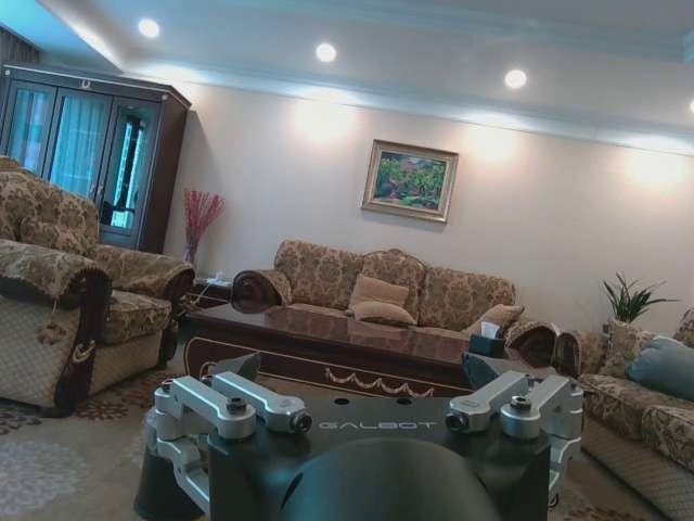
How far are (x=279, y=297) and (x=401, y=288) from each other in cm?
107.8

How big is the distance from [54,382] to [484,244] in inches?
131.49

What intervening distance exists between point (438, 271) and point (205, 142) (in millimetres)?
2511

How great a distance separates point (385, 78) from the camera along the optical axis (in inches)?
150.51

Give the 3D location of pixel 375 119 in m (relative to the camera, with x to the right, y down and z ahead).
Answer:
(0.322, -1.342, 3.982)

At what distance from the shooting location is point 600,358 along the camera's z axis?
252.6cm

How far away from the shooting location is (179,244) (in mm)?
4078

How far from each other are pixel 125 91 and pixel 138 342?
255.4cm

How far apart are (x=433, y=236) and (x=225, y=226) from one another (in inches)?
76.90

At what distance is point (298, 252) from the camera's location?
3696 millimetres

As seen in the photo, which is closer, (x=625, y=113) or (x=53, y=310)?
(x=53, y=310)

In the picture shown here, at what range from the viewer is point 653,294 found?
372.9cm

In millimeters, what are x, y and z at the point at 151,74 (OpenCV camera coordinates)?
(-1858, -1847, 4132)

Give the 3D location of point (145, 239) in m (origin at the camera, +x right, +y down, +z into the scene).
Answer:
(-1.734, -0.212, 3.764)

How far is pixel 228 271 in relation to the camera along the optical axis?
400.0 cm

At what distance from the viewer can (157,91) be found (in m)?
3.67

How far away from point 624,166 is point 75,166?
4945 millimetres

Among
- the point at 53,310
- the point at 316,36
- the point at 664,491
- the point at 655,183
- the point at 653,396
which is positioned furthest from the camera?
the point at 655,183

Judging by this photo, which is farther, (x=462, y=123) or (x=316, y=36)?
(x=462, y=123)

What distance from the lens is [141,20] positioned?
3557 mm

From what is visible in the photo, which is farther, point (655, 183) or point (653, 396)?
point (655, 183)

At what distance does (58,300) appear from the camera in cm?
158.1

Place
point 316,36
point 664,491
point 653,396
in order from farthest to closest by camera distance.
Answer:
point 316,36, point 653,396, point 664,491
